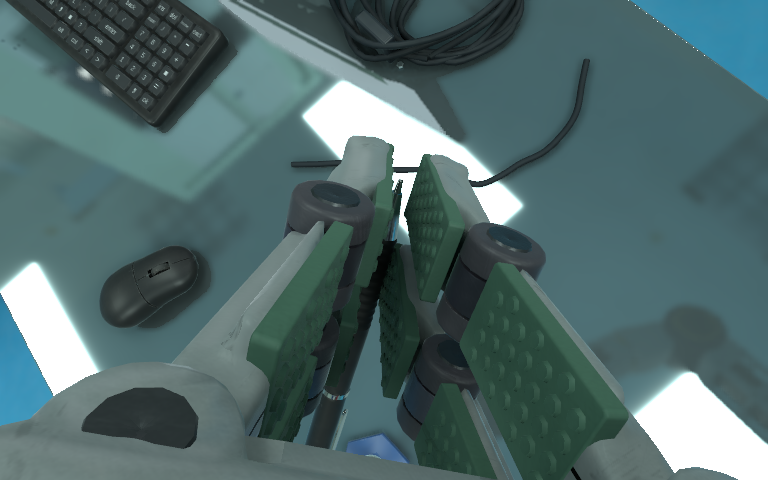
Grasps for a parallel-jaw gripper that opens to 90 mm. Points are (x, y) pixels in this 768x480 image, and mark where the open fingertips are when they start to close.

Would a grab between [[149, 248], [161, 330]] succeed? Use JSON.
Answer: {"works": true}

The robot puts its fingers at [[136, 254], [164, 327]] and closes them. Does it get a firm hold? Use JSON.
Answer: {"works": true}

